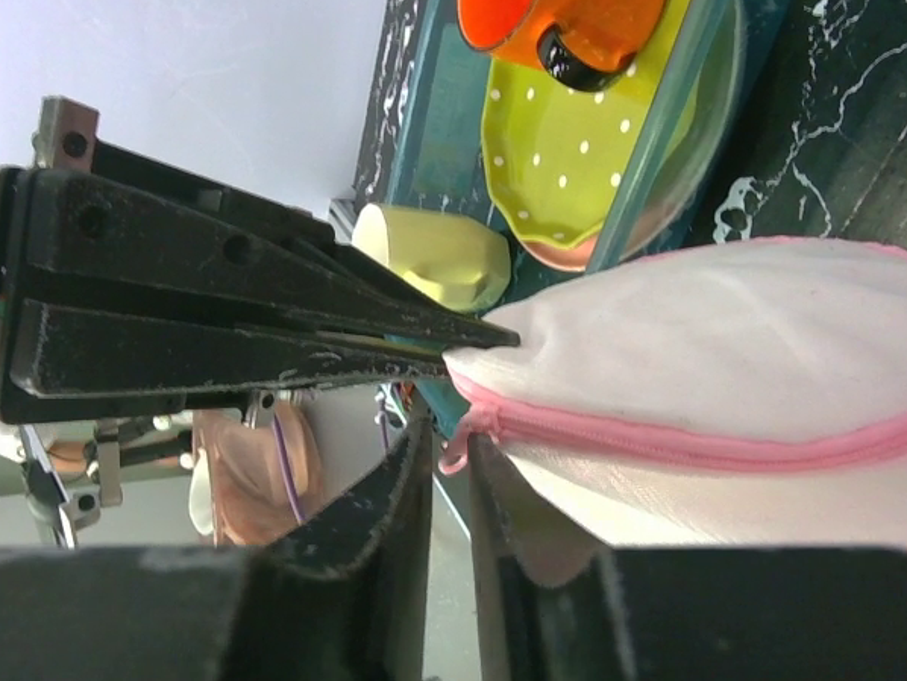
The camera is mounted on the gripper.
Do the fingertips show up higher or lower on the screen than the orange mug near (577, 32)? In the photo, the fingertips appear lower than the orange mug near (577, 32).
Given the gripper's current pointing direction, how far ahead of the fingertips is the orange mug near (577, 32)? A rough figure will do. Estimated 0.24m.
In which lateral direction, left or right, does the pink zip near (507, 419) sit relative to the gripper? I'm going with right.
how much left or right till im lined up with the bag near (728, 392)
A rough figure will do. Just about 0.07m right.
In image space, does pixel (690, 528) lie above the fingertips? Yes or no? No.
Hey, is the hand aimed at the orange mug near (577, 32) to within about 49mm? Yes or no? No
